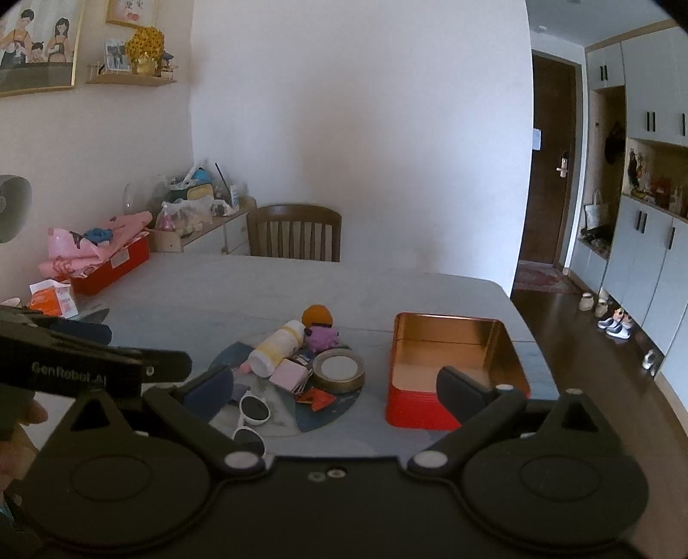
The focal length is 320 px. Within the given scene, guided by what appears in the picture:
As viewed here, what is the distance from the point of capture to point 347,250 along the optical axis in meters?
1.496

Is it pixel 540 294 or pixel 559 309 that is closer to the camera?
pixel 559 309

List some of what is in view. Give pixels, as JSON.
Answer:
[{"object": "tissue pack", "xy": [52, 297]}]

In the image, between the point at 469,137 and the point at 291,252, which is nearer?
the point at 469,137

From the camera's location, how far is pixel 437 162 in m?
1.239

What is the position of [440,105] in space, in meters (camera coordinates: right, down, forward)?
(0.425, -0.784, 1.121)

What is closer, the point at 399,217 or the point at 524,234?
the point at 399,217

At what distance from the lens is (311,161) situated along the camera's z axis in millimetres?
1340

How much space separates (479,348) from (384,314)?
0.199 metres

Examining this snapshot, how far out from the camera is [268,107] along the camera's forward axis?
1.256 meters

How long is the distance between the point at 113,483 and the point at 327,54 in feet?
4.942

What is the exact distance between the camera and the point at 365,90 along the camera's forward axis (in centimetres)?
115.2

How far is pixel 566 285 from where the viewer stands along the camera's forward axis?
2.378m

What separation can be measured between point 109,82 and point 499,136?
5.147 feet

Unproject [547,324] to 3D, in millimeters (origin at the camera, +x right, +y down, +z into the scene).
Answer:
(1455, 213, 1875)

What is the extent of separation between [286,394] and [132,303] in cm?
49.8

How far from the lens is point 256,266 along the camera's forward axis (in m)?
0.839

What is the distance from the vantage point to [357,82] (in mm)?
1143
